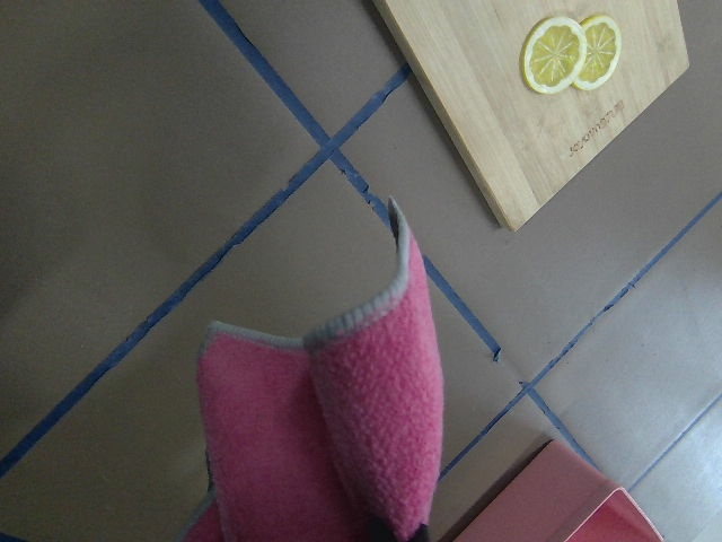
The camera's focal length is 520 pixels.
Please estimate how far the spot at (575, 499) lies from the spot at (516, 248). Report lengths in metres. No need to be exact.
~0.33 metres
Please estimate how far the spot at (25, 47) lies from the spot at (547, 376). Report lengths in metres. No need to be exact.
~0.59 metres
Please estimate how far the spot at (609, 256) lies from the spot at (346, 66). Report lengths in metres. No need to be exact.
~0.38 metres
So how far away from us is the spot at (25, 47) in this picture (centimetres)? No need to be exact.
~29 centimetres
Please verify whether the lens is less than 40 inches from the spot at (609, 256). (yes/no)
yes
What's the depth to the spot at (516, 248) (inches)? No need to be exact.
~21 inches
